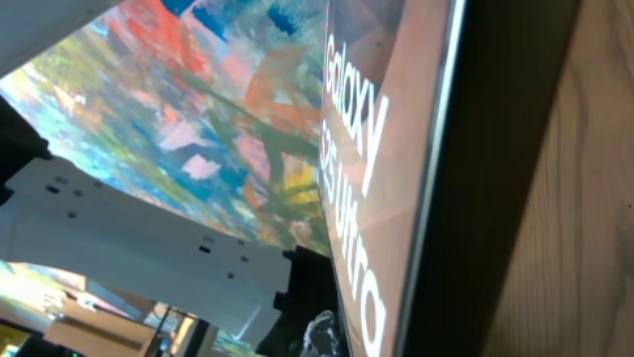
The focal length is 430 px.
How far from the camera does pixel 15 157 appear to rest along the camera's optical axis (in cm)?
29.6

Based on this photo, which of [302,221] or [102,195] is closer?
[102,195]

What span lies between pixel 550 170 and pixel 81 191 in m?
0.377

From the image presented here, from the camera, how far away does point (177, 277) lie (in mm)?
298

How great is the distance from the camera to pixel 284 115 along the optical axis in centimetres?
103.0

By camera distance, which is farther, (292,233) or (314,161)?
(292,233)

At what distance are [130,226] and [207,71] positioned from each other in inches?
29.59

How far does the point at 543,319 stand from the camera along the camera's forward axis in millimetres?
300

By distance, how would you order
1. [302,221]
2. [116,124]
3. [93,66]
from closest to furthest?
[93,66], [116,124], [302,221]

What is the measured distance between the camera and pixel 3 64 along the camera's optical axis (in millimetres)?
219

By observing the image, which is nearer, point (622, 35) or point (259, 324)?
point (259, 324)

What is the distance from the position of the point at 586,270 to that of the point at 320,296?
195mm

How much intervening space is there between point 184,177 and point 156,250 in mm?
1114

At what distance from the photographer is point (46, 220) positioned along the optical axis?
0.280 metres

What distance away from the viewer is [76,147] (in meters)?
1.397

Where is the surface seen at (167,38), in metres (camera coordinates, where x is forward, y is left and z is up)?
(0.947, 0.322, 0.304)

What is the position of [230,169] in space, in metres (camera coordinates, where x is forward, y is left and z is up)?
(1.269, 0.251, 0.026)

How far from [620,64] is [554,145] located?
0.277 ft

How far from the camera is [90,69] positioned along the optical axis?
3.600ft

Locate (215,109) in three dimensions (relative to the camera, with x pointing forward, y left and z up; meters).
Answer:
(1.085, 0.254, 0.173)

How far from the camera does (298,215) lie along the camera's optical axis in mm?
1366

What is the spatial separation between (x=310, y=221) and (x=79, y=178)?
109.7 centimetres

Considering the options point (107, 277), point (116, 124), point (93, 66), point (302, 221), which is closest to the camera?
point (107, 277)
